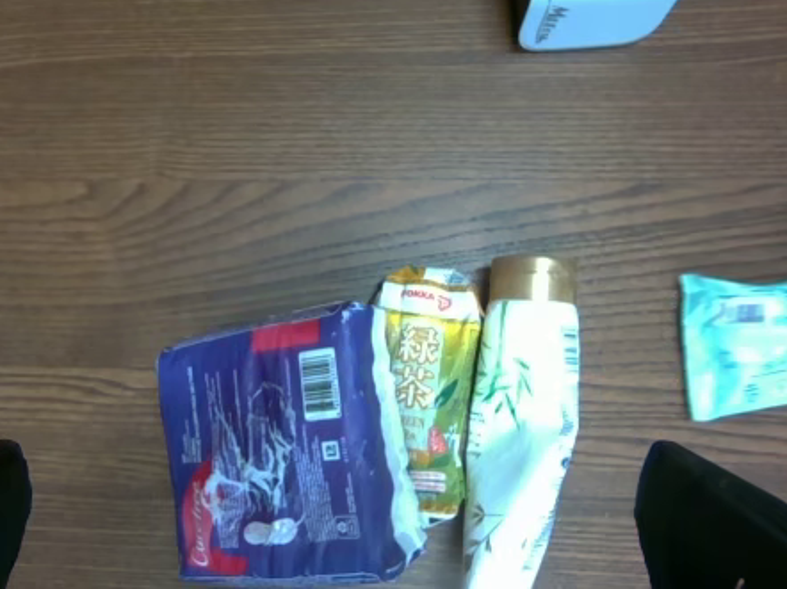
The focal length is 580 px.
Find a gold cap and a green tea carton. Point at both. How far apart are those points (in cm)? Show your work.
Gold cap: at (531, 280), depth: about 31.8 cm
Green tea carton: at (428, 392), depth: about 30.8 cm
Offset in the image plane: about 8.4 cm
Depth offset = 31.8 - 30.8 = 1.0 cm
Total distance = sqrt(offset in the image plane^2 + depth offset^2) = sqrt(8.4^2 + 1.0^2) = 8.5 cm
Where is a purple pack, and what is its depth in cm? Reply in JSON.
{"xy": [283, 447], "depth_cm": 27.3}
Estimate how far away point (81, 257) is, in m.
0.380
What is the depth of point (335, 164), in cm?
38.1
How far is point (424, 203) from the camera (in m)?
0.374
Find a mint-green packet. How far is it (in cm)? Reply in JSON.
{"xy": [773, 340], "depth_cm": 34.4}
